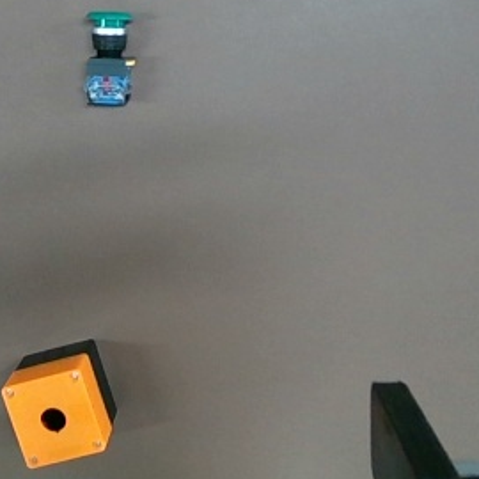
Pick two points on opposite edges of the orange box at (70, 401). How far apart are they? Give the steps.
Real size: about 8.8 cm
Endpoints: (11, 421), (109, 389)
Size in pixels = sqrt((109 - 11)^2 + (421 - 389)^2) = 103 px
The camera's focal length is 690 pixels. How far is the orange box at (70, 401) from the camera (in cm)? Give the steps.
Distance from the camera = focal length * real size / size in pixels = 690 * 8.8 / 103 = 59.0 cm
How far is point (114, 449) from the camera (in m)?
0.659
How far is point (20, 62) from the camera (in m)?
0.606
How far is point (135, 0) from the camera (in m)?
0.595
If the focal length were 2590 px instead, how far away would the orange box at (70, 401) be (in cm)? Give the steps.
Distance from the camera = focal length * real size / size in pixels = 2590 * 8.8 / 103 = 221.3 cm
